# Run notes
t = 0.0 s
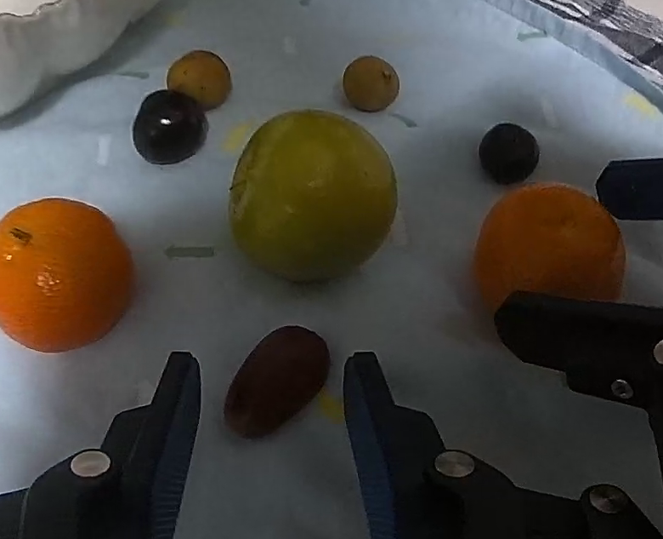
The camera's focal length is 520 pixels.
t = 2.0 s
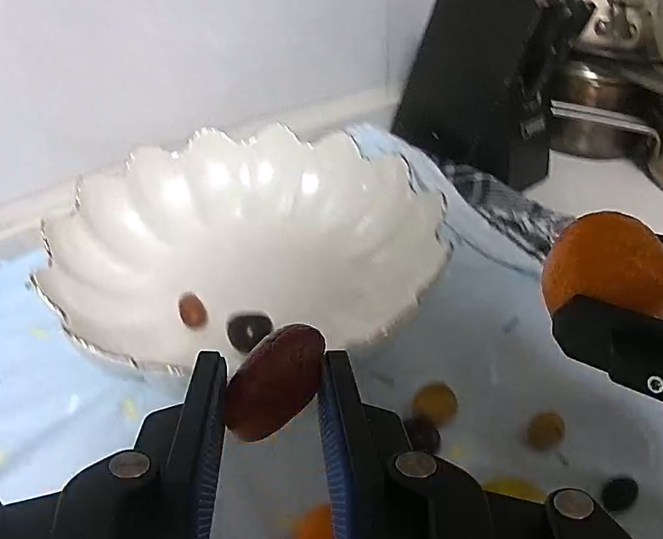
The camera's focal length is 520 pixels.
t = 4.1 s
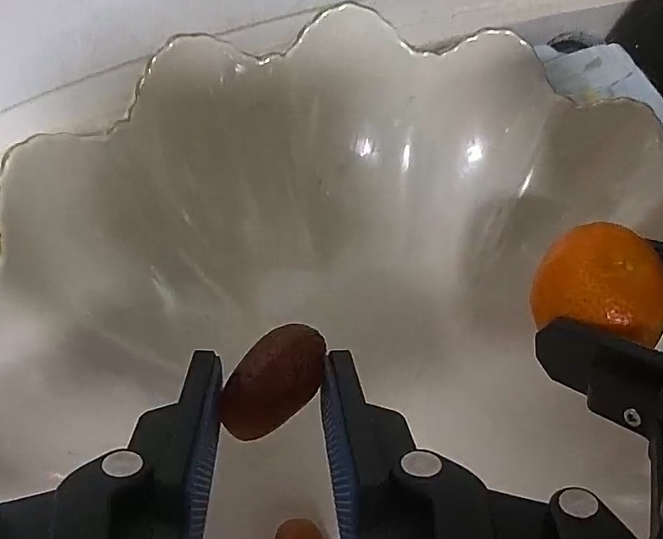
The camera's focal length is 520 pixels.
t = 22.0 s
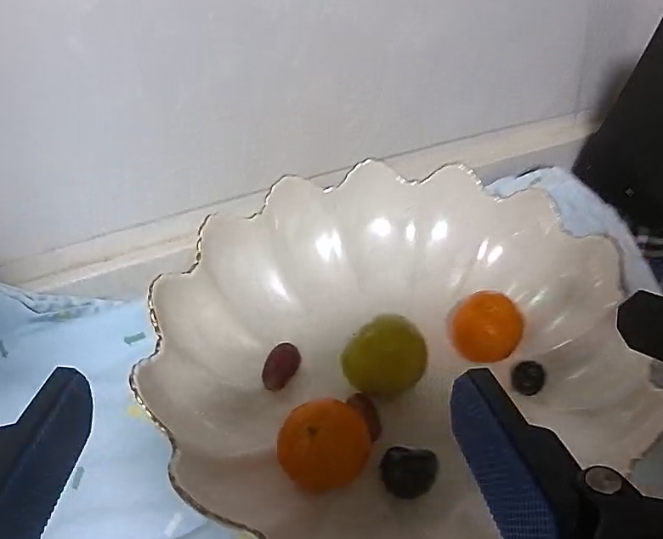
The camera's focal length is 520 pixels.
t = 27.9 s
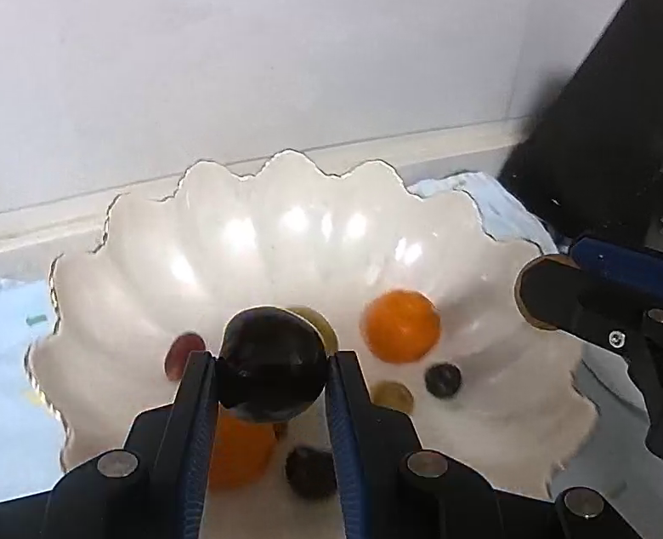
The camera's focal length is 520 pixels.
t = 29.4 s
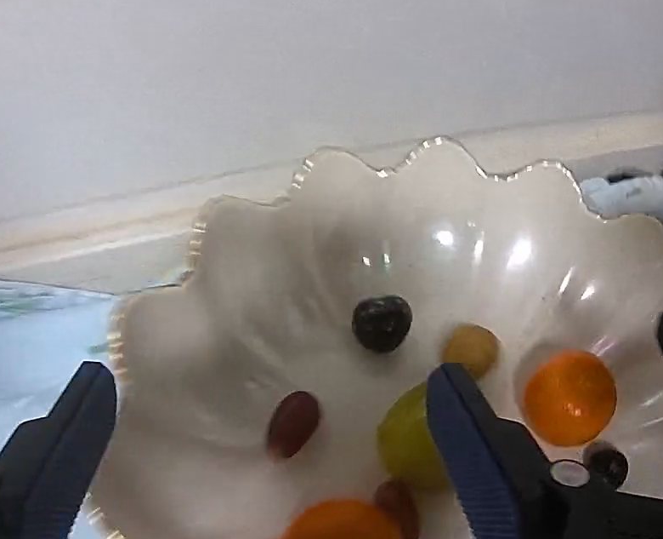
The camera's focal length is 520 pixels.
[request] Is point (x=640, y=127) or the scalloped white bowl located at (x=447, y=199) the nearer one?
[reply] the scalloped white bowl located at (x=447, y=199)
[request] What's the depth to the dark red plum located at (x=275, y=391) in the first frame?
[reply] 0.122 m
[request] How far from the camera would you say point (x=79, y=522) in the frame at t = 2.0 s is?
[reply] 0.061 m
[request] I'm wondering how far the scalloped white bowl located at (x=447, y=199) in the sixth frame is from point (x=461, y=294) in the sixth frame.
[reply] 0.049 m
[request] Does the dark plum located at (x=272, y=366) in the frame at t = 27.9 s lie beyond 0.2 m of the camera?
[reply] nope
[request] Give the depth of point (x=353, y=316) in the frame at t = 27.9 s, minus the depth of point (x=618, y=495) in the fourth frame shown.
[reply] 0.256 m
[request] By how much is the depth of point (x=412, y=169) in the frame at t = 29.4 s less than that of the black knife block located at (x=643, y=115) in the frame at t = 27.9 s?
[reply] 0.056 m
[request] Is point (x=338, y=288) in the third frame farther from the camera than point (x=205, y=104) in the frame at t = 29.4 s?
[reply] nope
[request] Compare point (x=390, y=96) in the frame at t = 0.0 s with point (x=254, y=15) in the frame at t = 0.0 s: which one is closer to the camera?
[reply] point (x=390, y=96) in the frame at t = 0.0 s
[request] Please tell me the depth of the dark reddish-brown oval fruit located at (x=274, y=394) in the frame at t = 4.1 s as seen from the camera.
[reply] 0.112 m
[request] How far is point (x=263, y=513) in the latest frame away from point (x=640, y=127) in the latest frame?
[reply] 0.348 m
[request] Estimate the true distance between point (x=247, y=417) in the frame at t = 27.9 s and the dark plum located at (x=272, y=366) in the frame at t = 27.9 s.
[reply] 0.016 m
